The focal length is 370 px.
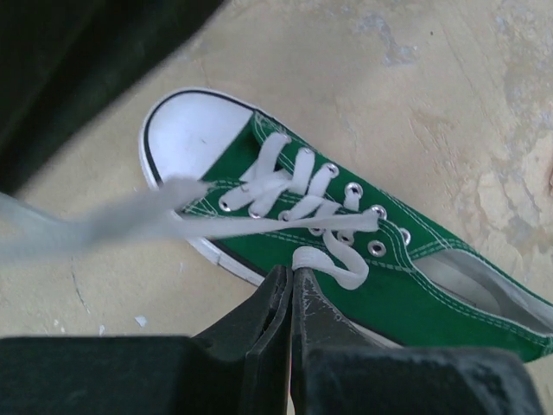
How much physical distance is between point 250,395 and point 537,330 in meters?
0.185

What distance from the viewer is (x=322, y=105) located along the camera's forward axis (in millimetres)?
275

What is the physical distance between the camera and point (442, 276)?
19.0 cm

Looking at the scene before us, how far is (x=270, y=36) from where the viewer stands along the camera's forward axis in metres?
0.291

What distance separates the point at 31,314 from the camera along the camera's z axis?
8.66 inches

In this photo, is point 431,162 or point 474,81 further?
point 474,81

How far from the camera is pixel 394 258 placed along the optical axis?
0.186m

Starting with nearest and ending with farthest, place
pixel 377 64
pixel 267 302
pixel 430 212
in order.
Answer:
1. pixel 267 302
2. pixel 430 212
3. pixel 377 64

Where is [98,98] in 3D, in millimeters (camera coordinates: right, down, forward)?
(-37, -23, 82)

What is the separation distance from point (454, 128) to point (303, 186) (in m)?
0.154

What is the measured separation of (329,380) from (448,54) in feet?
1.099

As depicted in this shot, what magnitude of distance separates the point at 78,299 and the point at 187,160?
102mm

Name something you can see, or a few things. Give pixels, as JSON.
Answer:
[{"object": "lace", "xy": [114, 220]}]

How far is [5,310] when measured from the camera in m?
0.220

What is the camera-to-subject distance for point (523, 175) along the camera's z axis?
0.269 metres

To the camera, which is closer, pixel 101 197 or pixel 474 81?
pixel 101 197

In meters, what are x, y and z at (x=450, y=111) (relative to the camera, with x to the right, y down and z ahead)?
(0.138, -0.076, 0.282)

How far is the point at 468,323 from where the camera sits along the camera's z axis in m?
0.180
